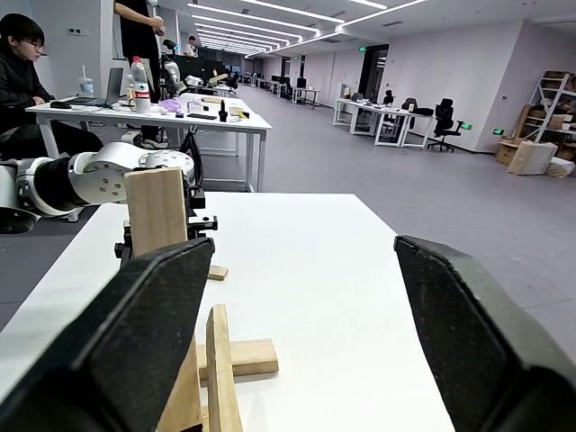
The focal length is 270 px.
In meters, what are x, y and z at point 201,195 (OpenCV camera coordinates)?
(-0.119, -0.040, 0.330)

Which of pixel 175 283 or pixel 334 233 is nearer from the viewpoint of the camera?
pixel 175 283

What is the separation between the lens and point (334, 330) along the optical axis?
40.2 cm

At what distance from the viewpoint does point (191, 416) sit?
0.770ft

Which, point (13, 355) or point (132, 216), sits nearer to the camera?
point (132, 216)

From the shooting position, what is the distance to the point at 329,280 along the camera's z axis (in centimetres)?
50.4

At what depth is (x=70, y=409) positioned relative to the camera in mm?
47

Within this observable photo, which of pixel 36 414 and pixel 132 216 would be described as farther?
pixel 132 216

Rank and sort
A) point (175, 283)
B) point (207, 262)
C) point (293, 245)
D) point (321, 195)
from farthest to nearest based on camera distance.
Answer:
point (321, 195)
point (293, 245)
point (207, 262)
point (175, 283)

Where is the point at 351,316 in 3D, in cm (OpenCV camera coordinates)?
(8.2, 13.8, 43.1)

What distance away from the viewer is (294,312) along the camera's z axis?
42.5cm

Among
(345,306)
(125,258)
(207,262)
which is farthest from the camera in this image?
(345,306)

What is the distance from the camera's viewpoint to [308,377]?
1.097ft

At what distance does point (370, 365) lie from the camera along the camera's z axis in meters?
0.358

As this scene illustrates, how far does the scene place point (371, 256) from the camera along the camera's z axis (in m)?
0.591

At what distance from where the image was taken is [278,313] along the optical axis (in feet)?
1.375

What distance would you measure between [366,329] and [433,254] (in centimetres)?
37.2

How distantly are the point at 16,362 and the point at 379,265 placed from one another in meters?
0.561

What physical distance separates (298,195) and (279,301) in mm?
468

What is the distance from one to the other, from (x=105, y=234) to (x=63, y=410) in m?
0.621

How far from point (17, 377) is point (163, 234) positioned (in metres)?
0.277

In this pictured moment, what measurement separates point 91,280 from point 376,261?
1.691 ft

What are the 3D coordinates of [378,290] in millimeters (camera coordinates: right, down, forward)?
(143, 111, 495)
